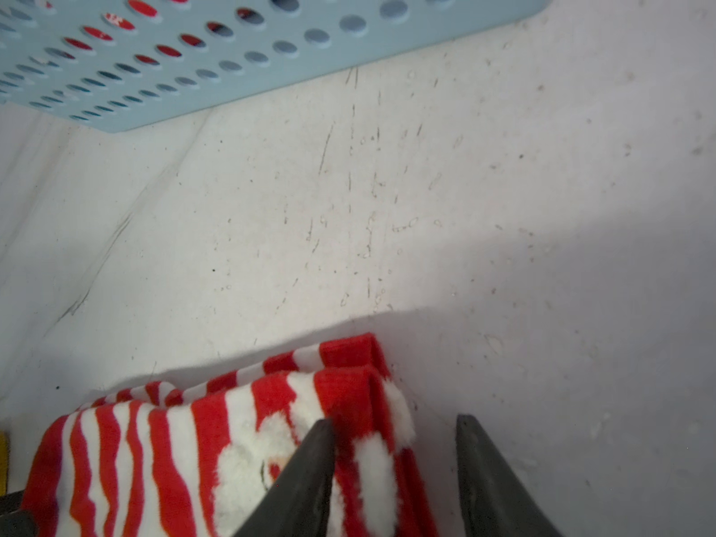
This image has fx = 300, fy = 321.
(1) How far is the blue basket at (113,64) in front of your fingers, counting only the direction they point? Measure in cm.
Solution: Measured along the approach axis, the fingertips are short of the blue basket by 9.3 cm.
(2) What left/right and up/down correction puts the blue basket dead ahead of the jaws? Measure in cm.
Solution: To center the blue basket on the tool axis, the gripper moves 12.6 cm left and 10.2 cm up.
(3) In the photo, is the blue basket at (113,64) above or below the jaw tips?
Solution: The blue basket at (113,64) appears above the jaw tips in the photo.
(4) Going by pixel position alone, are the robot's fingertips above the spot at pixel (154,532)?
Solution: Yes.
